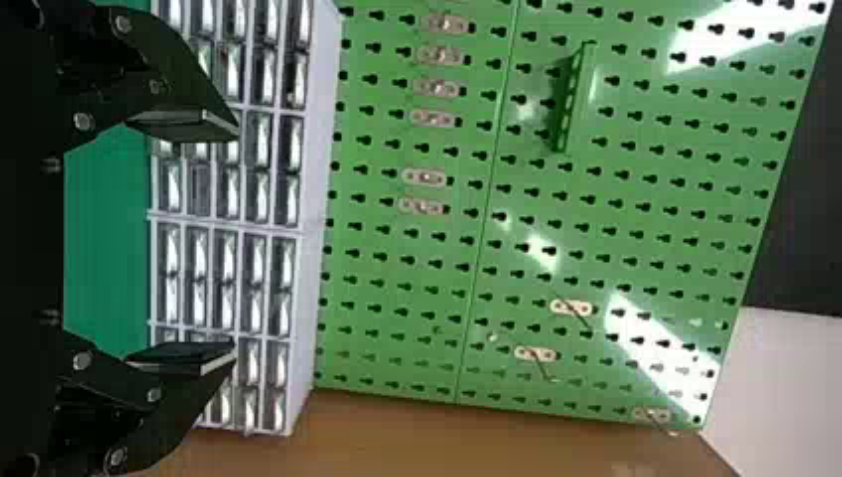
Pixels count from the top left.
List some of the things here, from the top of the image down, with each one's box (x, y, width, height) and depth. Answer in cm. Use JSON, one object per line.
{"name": "green metal pegboard", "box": [318, 0, 514, 429], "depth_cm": 77.4}
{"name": "green metal bracket", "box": [558, 42, 38, 113], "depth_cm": 67.5}

